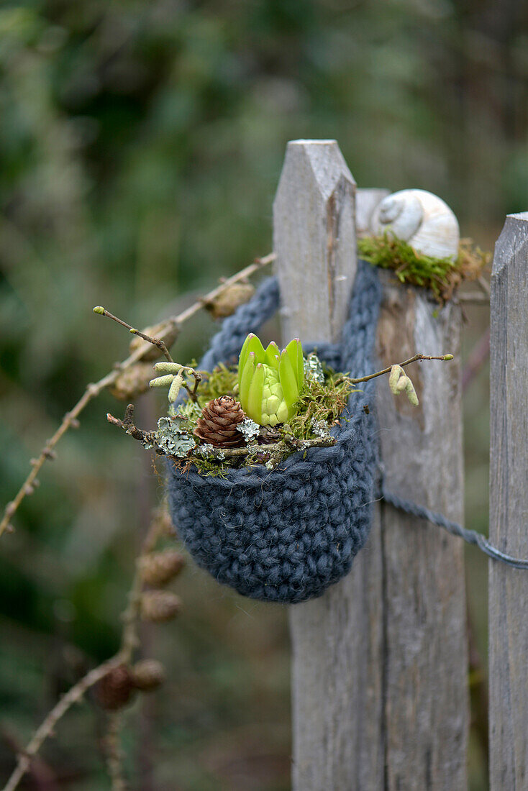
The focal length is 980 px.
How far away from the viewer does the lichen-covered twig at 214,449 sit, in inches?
16.9 inches
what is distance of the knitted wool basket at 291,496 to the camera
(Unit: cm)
43.3 centimetres
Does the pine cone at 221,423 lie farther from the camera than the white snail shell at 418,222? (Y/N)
N
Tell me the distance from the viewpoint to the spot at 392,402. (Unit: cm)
52.8 centimetres
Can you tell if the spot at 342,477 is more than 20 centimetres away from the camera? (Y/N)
Y
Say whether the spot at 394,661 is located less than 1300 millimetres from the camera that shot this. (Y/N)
Y
